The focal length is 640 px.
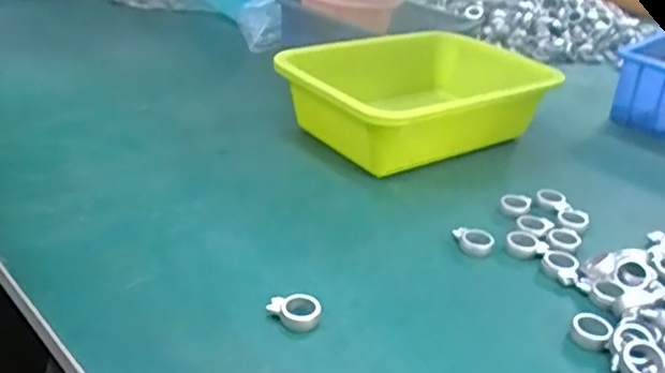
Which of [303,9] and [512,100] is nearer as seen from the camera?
[512,100]

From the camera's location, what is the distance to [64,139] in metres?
0.600

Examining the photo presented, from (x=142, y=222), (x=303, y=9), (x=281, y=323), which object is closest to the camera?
(x=281, y=323)

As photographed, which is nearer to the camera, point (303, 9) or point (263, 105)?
point (263, 105)

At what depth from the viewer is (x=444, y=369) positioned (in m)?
0.389

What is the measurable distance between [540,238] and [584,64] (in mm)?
547

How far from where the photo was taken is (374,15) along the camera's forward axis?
0.893m

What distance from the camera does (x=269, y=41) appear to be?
3.134ft

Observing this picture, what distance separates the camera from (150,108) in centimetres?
68.6

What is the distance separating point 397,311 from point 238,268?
11.7 cm

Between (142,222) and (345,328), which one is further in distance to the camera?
(142,222)

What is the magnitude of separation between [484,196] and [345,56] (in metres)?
0.229

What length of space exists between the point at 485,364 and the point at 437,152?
0.261m

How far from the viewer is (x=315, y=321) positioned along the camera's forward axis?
0.407 metres

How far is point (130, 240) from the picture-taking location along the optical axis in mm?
484

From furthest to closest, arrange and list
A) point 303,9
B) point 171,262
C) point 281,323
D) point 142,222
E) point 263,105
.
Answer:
point 303,9 > point 263,105 > point 142,222 > point 171,262 > point 281,323

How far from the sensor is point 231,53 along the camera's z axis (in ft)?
3.042

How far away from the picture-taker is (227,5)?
1040 mm

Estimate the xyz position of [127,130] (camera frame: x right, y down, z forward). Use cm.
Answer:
(-20.6, -5.7, 63.9)

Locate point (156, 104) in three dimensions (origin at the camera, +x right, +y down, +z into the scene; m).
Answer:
(-0.196, -0.091, 0.707)

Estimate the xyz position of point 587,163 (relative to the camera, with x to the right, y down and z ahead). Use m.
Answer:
(0.265, -0.024, 0.661)

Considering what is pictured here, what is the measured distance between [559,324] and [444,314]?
7.8cm

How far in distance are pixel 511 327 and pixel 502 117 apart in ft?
0.851
